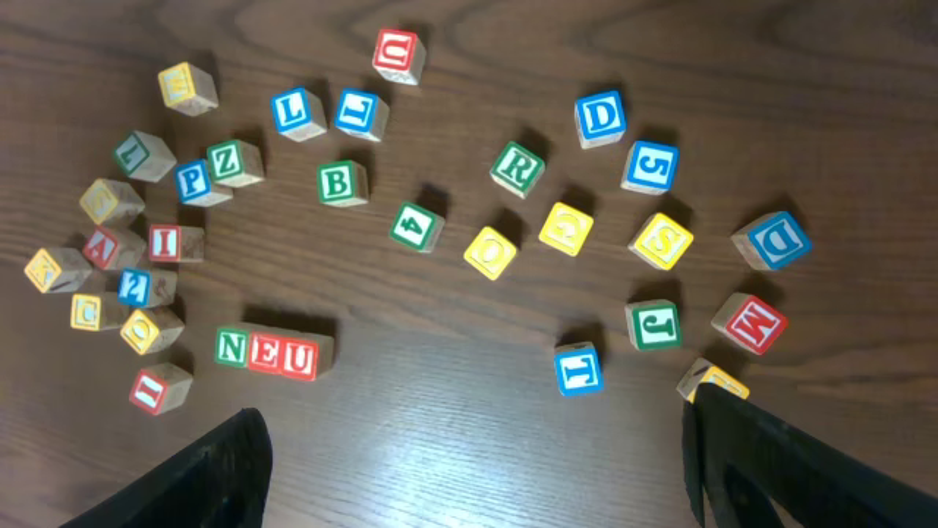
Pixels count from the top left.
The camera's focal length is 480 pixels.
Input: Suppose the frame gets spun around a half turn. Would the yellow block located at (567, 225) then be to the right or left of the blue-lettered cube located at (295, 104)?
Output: Left
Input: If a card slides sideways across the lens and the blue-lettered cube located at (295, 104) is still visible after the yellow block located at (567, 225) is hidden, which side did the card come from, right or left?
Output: Right
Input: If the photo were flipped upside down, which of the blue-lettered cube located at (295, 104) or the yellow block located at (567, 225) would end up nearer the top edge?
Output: The yellow block
